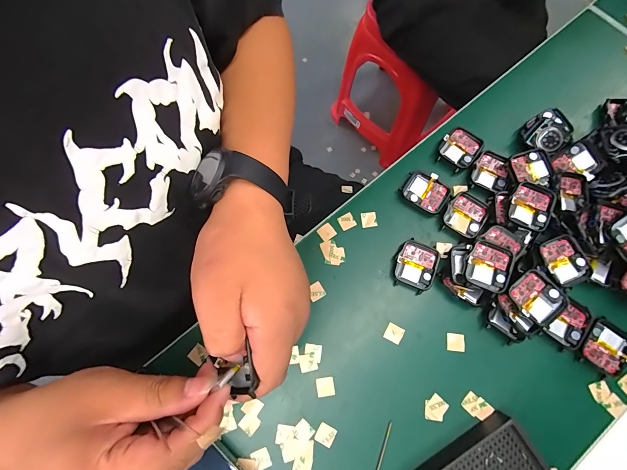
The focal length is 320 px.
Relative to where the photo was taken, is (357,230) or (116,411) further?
(357,230)

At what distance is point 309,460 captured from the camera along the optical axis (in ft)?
0.904

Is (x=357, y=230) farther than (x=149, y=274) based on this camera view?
Yes

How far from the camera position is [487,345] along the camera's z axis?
29.7 centimetres

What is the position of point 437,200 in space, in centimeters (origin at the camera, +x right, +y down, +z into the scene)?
(12.5, -3.5, 32.9)

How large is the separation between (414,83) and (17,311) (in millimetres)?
857

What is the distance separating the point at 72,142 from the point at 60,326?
0.150 meters

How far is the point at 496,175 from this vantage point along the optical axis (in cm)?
33.6

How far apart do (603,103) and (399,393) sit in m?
0.382

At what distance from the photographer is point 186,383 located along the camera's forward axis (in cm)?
20.2

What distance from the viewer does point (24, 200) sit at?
6.32 inches

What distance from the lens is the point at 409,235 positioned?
12.91 inches

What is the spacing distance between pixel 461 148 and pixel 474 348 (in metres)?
0.203

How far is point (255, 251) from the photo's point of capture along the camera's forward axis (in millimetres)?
205

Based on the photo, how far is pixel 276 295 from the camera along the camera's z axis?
20.2cm

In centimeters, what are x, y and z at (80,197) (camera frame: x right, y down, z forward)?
(-13.0, -2.1, 18.1)

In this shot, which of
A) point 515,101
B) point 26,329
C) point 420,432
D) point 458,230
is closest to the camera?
point 26,329

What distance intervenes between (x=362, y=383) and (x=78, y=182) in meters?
0.265

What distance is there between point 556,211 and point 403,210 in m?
0.142

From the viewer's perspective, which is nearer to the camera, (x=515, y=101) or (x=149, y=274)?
(x=149, y=274)

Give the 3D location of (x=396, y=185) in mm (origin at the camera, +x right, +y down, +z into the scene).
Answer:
(87, -52, 339)

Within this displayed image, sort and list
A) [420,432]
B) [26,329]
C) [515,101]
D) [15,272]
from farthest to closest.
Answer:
1. [515,101]
2. [420,432]
3. [26,329]
4. [15,272]

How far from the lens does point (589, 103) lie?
358 millimetres
